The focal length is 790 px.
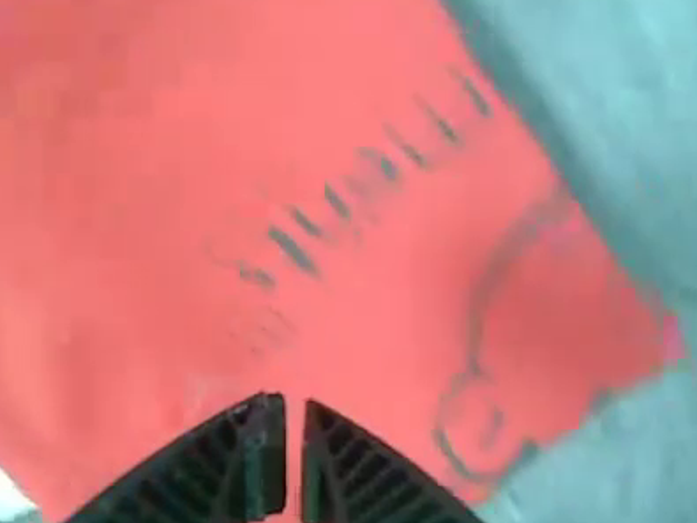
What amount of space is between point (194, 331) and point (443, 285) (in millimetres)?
67

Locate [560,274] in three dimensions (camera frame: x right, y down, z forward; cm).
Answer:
(5.5, 0.4, 20.8)

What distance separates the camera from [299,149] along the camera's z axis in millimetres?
197

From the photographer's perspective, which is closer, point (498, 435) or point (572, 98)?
point (572, 98)

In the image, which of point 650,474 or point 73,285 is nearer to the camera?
point 73,285

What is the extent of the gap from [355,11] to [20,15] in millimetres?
78

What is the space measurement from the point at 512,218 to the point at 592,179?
0.072 ft

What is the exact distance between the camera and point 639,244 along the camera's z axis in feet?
0.681

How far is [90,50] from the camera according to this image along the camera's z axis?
189 mm

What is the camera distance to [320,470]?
0.386 feet

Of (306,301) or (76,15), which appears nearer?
(76,15)

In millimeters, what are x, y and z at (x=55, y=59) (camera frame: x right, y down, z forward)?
(-69, -47, 189)

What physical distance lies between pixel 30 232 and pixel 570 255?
138 millimetres

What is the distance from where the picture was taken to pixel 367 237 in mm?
204

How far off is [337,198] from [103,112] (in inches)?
2.38

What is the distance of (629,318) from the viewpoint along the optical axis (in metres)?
0.213

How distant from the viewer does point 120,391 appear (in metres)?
0.213

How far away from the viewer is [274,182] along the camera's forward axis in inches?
7.83

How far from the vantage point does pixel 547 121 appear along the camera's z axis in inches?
7.80

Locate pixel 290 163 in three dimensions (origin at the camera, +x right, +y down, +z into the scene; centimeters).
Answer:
(-1.4, -2.4, 19.8)

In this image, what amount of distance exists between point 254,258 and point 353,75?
0.052m
